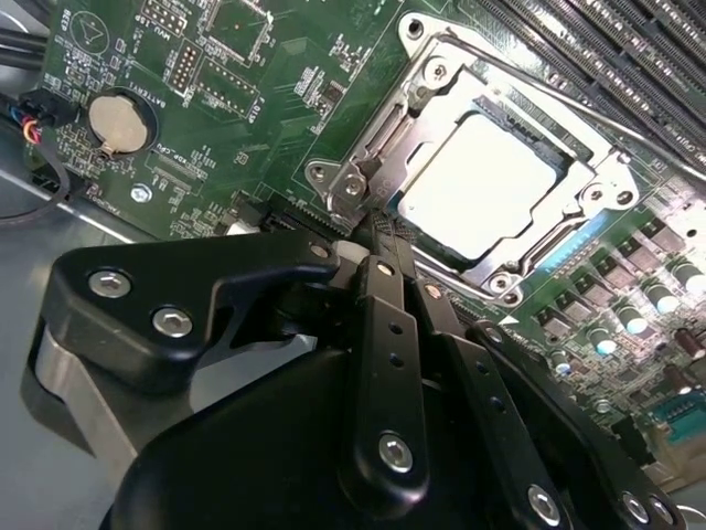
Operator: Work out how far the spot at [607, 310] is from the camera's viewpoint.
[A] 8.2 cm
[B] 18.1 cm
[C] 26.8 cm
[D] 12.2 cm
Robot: [B] 18.1 cm
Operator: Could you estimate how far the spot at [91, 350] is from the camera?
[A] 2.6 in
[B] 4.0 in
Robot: [A] 2.6 in
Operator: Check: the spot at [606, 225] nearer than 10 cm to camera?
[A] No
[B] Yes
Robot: [A] No
